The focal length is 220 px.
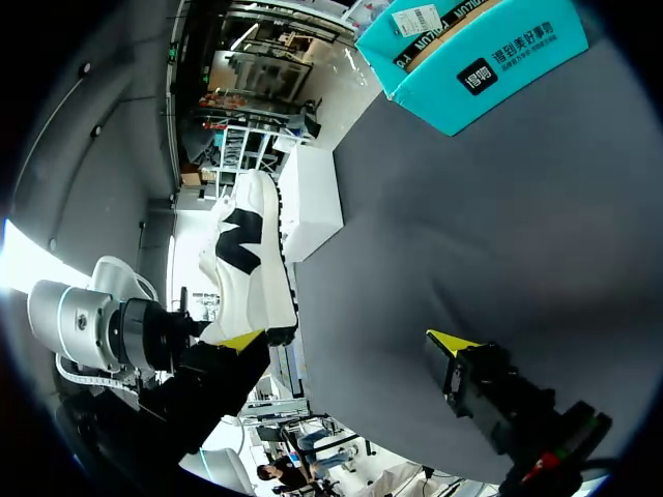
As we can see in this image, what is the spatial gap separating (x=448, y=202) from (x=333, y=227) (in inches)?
14.49

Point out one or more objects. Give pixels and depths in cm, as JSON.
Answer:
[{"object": "shoe", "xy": [254, 264], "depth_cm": 23.7}]

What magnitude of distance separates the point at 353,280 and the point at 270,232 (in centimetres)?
35.7

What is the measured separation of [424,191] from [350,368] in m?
0.52

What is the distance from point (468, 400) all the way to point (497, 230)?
29.0 cm

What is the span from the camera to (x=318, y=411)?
1657 millimetres

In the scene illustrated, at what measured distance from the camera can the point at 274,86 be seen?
393.7 cm

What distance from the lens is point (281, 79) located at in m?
3.82

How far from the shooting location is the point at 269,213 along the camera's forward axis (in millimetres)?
274

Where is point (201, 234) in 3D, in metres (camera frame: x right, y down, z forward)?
(-3.309, -0.465, 4.131)

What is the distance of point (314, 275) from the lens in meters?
0.82

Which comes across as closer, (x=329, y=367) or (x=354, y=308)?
(x=354, y=308)

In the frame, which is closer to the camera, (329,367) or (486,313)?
(486,313)

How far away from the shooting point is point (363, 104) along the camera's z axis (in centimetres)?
196.0

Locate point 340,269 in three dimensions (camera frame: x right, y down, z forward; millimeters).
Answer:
(-21, 44, 656)

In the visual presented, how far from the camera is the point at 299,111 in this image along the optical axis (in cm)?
300.6

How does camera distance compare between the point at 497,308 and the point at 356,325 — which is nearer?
the point at 497,308

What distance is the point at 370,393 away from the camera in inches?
19.77
